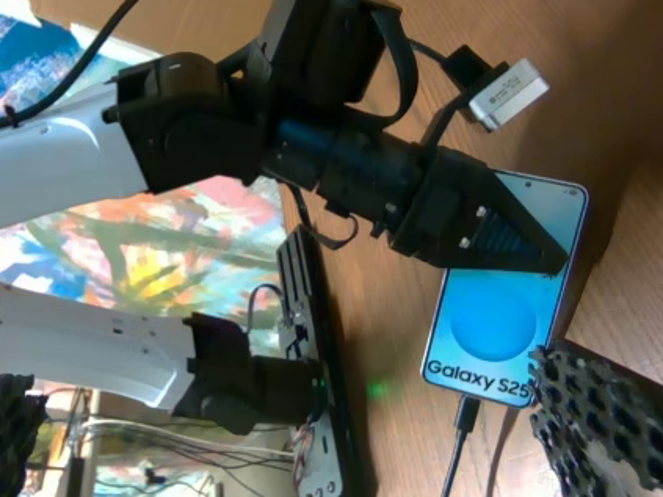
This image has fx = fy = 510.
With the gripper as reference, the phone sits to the right.
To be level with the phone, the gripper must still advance 19.1 centimetres.
